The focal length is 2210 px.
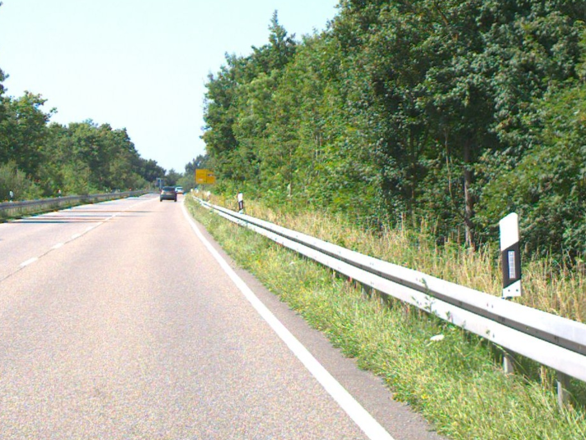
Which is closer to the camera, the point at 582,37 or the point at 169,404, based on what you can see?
the point at 169,404

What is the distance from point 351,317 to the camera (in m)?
22.8

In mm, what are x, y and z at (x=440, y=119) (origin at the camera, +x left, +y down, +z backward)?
(-3055, -2075, -45916)

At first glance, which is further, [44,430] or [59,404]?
[59,404]

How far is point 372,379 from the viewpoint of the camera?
58.3ft

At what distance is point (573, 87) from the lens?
3692cm

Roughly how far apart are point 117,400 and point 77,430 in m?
1.98

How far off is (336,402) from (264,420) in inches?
54.2

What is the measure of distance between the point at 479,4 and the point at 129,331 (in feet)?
73.4

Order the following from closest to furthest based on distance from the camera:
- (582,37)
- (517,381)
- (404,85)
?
(517,381), (582,37), (404,85)

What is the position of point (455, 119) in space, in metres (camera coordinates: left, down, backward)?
(-3.33, -2.06, -45.66)

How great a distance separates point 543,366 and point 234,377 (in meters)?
3.38

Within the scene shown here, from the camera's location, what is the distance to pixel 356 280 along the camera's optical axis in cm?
2890

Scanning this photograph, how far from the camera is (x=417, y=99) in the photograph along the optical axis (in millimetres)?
50096

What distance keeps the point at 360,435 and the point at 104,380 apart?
4029mm

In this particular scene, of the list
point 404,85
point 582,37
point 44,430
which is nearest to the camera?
point 44,430

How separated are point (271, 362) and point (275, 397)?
128 inches

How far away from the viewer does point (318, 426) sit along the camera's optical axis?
14255 millimetres

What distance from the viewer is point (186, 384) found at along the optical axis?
1724 cm

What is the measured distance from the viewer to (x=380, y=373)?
18.3 metres

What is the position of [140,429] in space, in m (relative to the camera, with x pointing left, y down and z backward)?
(0.97, 1.32, -14.01)

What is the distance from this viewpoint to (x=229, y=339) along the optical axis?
22.3 metres

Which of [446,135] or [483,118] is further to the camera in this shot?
[446,135]
